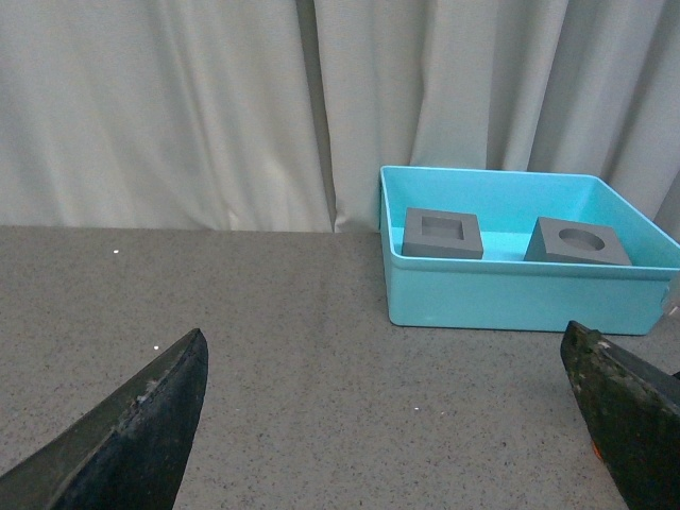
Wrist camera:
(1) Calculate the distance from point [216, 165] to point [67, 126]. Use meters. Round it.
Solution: 0.20 meters
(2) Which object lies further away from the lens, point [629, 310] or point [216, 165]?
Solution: Point [216, 165]
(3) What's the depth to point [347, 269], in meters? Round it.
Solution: 0.59 meters
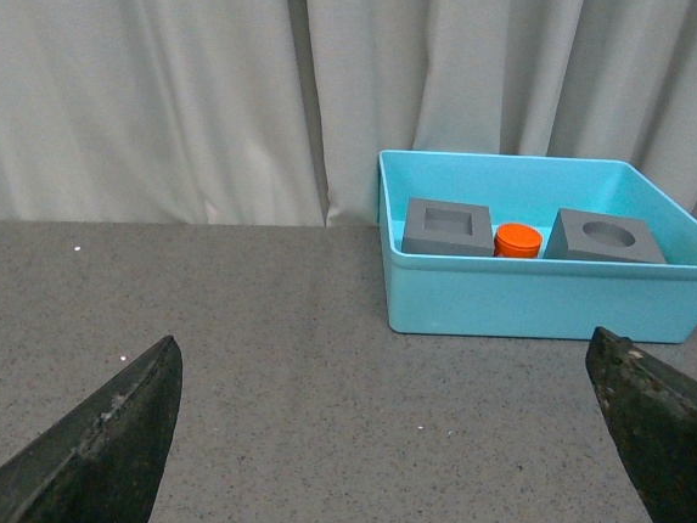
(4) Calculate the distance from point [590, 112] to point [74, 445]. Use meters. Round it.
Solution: 0.68 meters
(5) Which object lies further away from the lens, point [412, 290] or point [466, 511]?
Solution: Point [412, 290]
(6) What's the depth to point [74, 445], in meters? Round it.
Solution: 0.07 meters
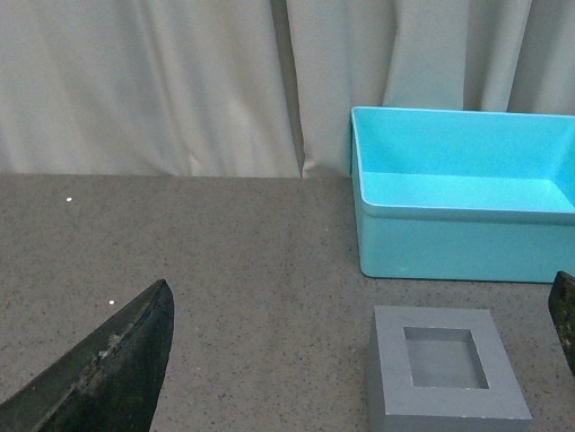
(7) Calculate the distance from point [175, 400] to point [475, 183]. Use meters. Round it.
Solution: 0.49 meters
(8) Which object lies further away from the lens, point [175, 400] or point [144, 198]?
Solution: Point [144, 198]
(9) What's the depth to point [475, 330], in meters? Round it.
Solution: 0.33 meters
